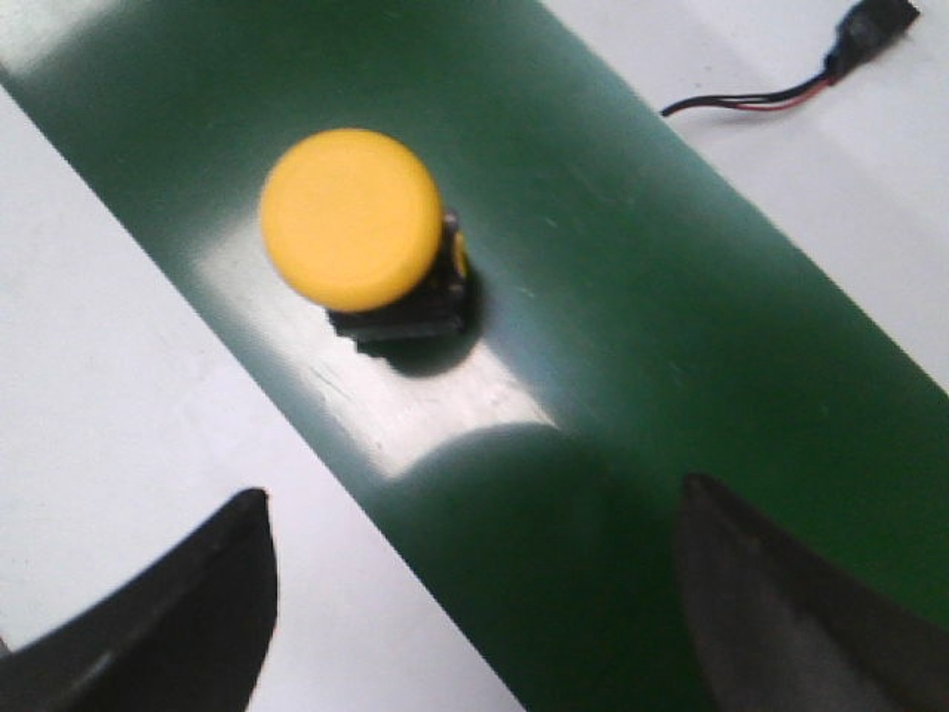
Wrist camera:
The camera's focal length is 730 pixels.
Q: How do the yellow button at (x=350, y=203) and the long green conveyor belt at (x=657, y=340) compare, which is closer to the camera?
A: the yellow button
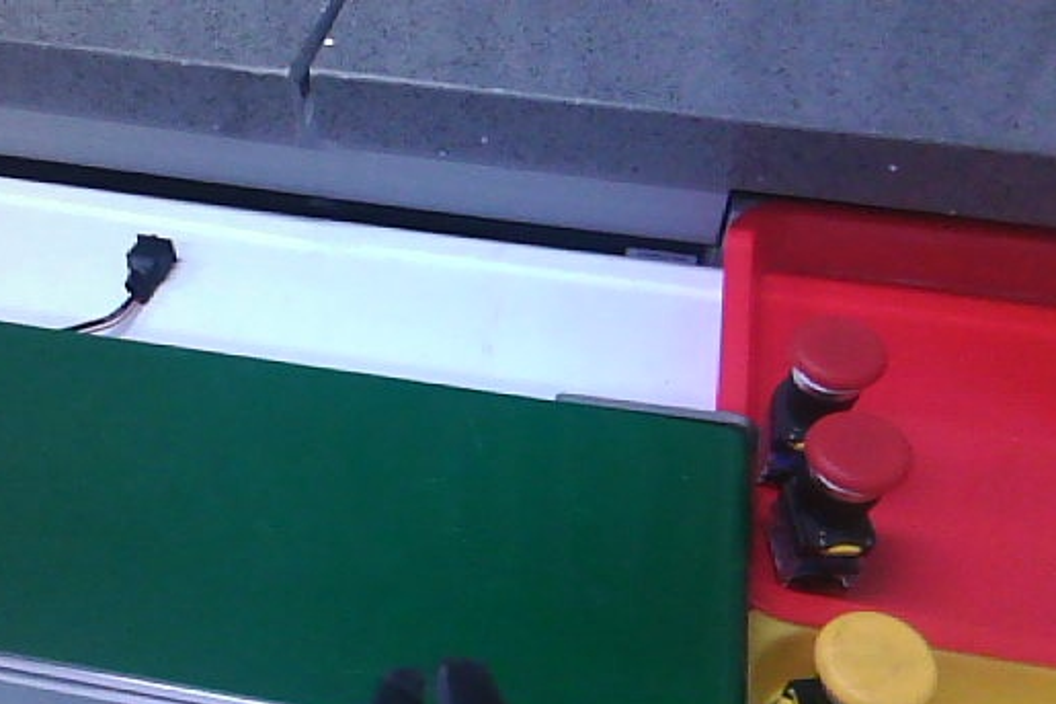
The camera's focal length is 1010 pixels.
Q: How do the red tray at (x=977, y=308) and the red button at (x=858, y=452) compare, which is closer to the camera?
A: the red button
